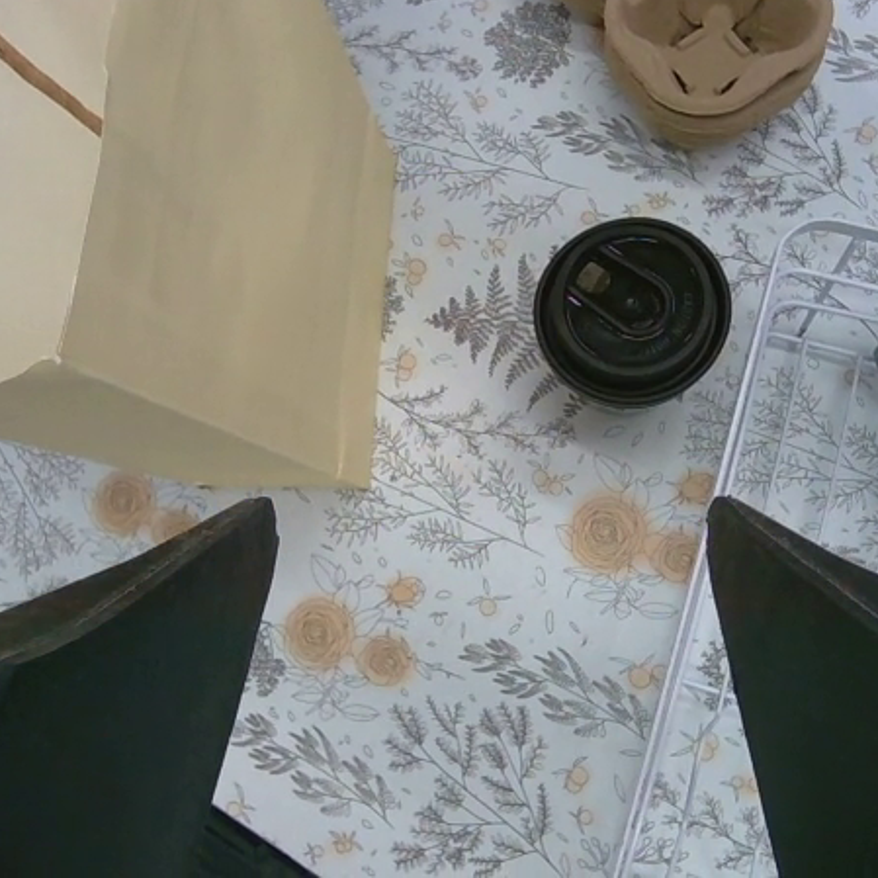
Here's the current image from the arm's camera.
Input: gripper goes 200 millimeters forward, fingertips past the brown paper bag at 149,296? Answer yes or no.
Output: yes
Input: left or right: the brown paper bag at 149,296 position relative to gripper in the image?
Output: left
